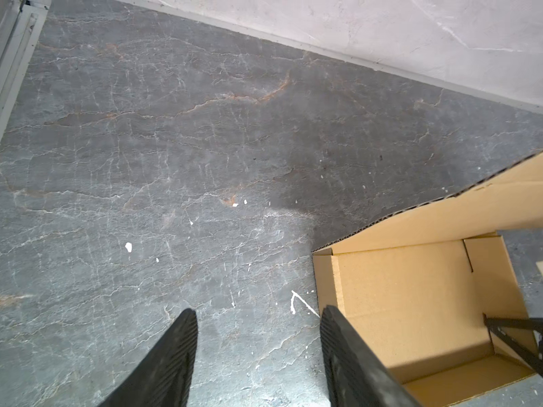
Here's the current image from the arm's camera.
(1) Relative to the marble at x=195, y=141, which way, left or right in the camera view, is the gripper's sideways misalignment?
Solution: right
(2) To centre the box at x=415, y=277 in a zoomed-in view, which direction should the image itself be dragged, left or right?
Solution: left
